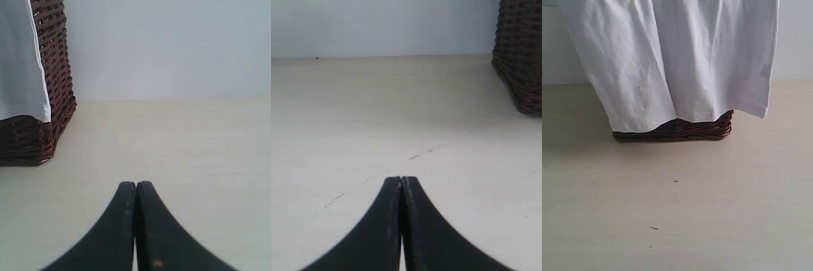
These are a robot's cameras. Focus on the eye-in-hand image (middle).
[INFO] the dark brown woven wicker basket located at x=540, y=62 lateral side relative to the gripper: right
[INFO] remaining end effector advance to the dark brown woven wicker basket located at x=540, y=62 (inches): 11.9
[INFO] Up/down (gripper camera) from the tool axis to the dark brown woven wicker basket located at x=540, y=62: up
